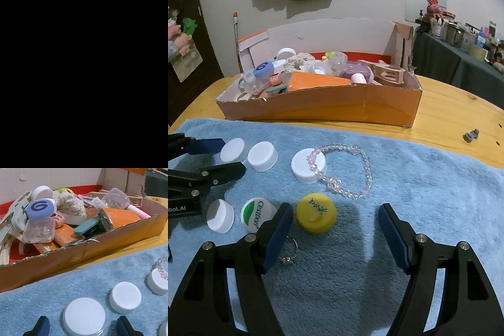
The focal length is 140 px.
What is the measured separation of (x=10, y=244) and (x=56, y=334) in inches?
5.42

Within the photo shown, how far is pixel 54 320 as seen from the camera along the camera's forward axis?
4.42 inches

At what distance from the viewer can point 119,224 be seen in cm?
14.9

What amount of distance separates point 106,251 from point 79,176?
8.72 inches

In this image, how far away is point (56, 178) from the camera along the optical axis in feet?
0.90

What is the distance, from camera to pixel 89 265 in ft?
0.56

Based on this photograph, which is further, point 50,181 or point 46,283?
point 50,181

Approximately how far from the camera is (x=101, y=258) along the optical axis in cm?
17.9

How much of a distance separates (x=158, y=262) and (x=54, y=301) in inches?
5.70

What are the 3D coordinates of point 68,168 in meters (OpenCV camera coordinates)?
(-0.034, -0.193, 0.272)

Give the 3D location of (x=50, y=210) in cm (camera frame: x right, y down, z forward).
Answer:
(-3.6, -4.6, 14.1)

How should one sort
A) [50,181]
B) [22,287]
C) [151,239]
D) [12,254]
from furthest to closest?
[50,181]
[151,239]
[12,254]
[22,287]

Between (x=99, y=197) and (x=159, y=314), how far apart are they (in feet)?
0.80

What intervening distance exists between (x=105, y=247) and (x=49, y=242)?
65mm

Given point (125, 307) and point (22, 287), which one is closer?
point (125, 307)

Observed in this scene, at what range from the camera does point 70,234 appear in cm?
15.1

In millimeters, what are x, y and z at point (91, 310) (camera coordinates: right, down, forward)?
(6, 50, 111)

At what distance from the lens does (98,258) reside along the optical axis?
17.8 centimetres

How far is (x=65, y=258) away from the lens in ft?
0.45

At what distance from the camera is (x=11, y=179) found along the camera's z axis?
22.4 cm

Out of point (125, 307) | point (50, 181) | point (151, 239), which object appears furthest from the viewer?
point (50, 181)

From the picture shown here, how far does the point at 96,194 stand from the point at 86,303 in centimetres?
23.4

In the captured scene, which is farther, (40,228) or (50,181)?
(50,181)
